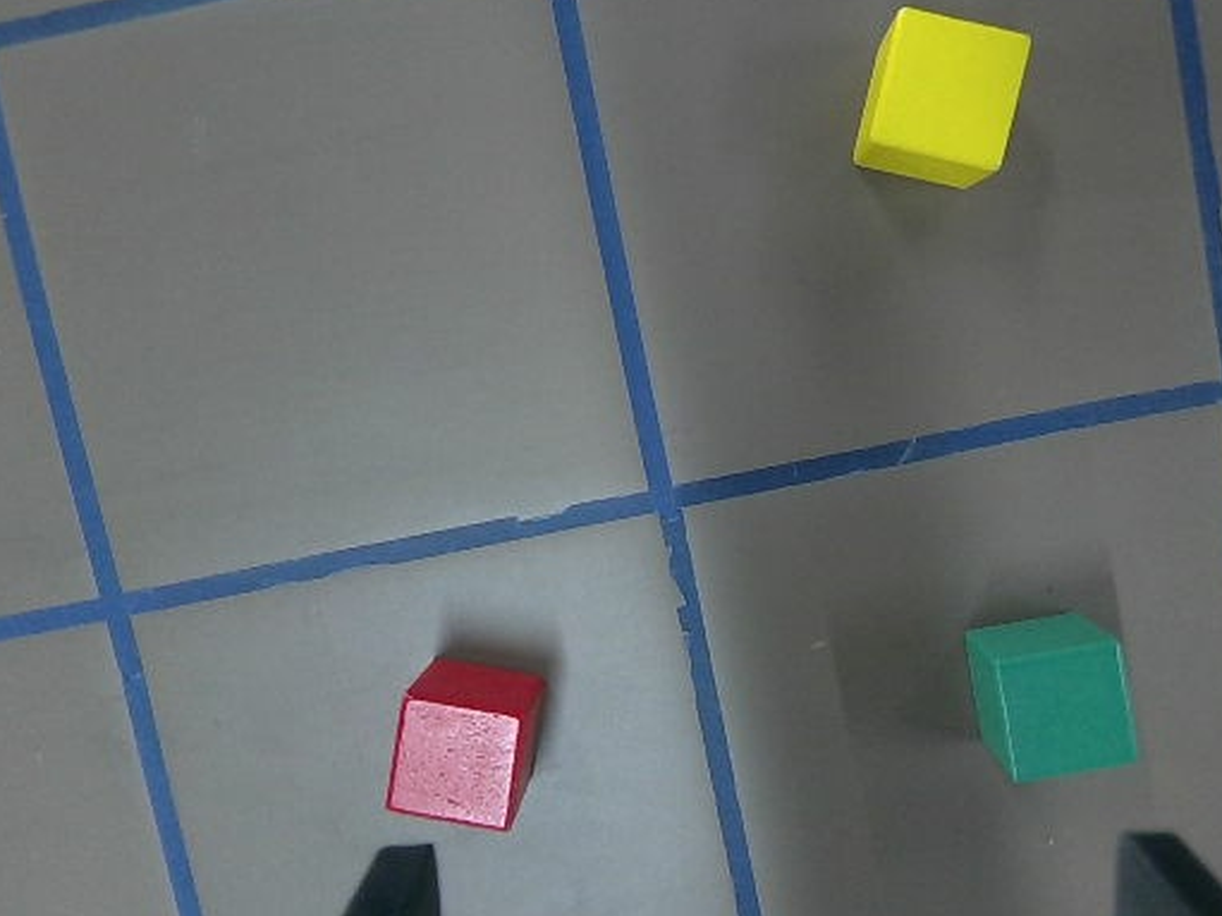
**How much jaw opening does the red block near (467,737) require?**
Around 2.1 inches, I'd say.

